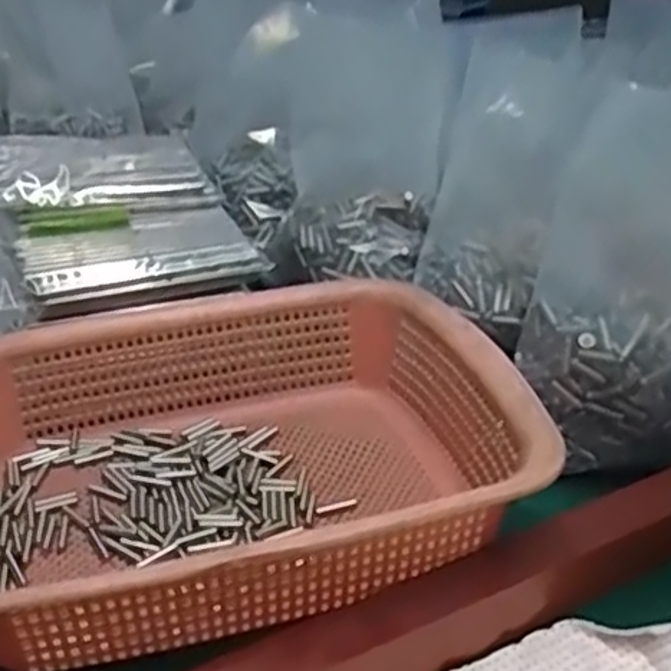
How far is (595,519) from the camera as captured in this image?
40.6cm

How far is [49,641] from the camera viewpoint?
0.33 m

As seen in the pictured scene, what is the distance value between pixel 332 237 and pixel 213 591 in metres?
0.32

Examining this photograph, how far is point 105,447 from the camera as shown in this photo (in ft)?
1.61

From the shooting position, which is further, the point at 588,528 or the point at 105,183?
the point at 105,183

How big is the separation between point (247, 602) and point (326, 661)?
0.152 ft

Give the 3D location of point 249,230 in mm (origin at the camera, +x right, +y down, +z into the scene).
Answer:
(-74, -89, 713)

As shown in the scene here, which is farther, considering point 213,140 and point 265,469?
point 213,140

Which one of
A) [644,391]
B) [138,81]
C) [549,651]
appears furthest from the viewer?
[138,81]

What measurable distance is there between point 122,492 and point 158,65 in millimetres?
506

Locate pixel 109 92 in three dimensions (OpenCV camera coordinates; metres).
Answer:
(-0.230, -0.247, 0.852)

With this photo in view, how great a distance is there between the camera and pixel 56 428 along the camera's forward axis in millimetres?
498

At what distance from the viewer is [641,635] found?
1.268 feet

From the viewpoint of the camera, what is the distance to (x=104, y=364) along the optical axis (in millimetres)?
499

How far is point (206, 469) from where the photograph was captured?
482 millimetres

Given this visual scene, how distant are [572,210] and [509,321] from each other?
8.2cm

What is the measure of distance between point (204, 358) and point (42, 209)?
0.489 ft

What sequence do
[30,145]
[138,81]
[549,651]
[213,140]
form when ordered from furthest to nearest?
1. [138,81]
2. [213,140]
3. [30,145]
4. [549,651]

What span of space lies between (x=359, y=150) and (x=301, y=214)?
63 mm

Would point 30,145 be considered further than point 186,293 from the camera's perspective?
Yes

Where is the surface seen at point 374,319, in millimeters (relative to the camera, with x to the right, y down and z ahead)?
(24, -10, 531)

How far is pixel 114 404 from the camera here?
0.51 m

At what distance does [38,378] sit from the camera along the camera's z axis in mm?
484
